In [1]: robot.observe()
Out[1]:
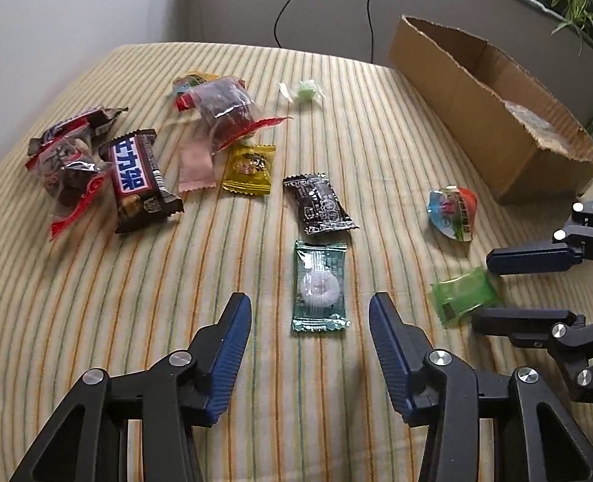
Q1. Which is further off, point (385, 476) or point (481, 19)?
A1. Point (481, 19).

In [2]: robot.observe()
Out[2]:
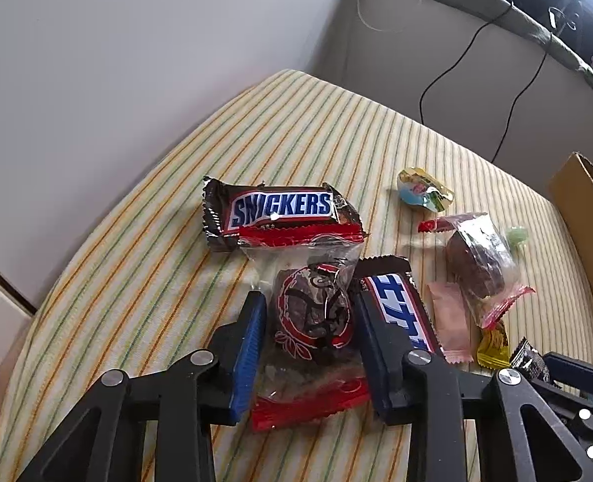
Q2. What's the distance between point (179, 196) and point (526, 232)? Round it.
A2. Around 26 centimetres.

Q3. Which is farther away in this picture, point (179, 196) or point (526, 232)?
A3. Point (526, 232).

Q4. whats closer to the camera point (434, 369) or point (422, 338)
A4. Point (434, 369).

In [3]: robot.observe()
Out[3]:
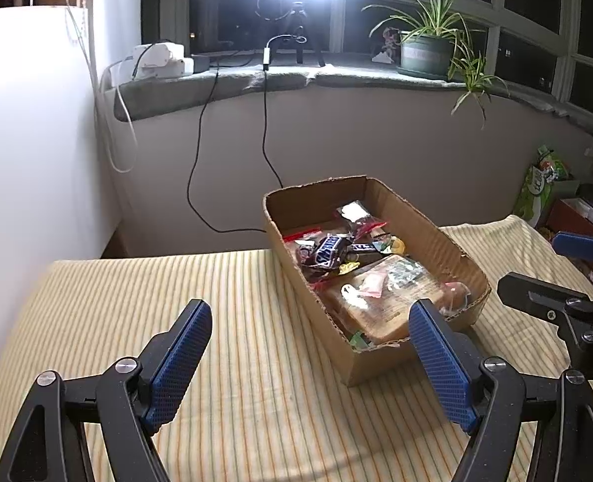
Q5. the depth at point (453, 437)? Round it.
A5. Around 20 centimetres.

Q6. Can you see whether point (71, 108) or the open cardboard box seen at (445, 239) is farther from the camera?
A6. Point (71, 108).

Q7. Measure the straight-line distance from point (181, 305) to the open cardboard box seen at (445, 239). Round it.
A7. Around 31 centimetres.

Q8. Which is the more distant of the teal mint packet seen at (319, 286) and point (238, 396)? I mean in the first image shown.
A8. The teal mint packet seen at (319, 286).

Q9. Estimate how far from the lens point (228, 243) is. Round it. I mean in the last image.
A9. Around 76 centimetres.

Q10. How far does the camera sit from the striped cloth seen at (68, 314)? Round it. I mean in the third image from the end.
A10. Around 12 centimetres.

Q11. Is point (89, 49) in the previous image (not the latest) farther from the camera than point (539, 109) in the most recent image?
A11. No.

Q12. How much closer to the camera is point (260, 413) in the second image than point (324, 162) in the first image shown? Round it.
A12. 10 centimetres.

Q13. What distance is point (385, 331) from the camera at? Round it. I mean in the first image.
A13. Around 10 centimetres.

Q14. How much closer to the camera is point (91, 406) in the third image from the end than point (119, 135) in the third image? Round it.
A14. 51 centimetres.

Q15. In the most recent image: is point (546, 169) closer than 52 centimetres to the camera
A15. No.

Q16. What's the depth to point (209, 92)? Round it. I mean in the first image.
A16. Around 18 centimetres.

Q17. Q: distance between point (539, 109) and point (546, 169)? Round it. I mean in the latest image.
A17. Around 19 centimetres.

